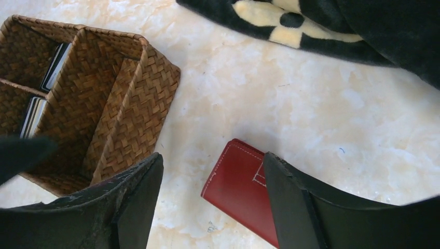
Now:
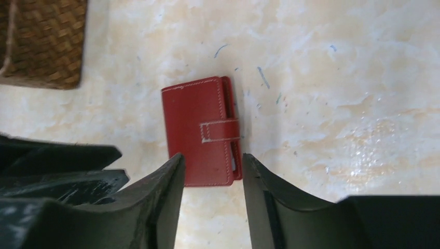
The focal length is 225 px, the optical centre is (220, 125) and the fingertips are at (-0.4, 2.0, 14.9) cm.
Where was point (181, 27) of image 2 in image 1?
[204, 121]
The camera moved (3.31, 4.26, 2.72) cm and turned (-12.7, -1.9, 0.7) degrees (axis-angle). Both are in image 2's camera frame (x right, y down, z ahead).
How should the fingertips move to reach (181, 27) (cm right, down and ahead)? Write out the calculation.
In image 1: (204, 121)
Lens distortion: small
Without the rotation = (204, 121) rotated by (12.7, 1.9, -0.7) degrees = (211, 70)
Parallax in y = 70 - 27 = 43 px
Pixels from centre = 70 - 125 = -55 px
Depth = (focal length * move down - pixels from centre * move ahead) / parallax = (225 * 4.26 - (-55) * 2.72) / 43 = (958.5 - (-149.6)) / 43 = 1108.1 / 43 = 25.8 cm
Right of the camera: about -4.5 cm
Down from the camera: about -11.4 cm
Offset = (right, down, depth) - fingertips = (-4.5, -11.4, 25.8) - (-0.4, 2.0, 14.9) = (-4.1, -13.4, 10.9) cm
Between the fingers? no
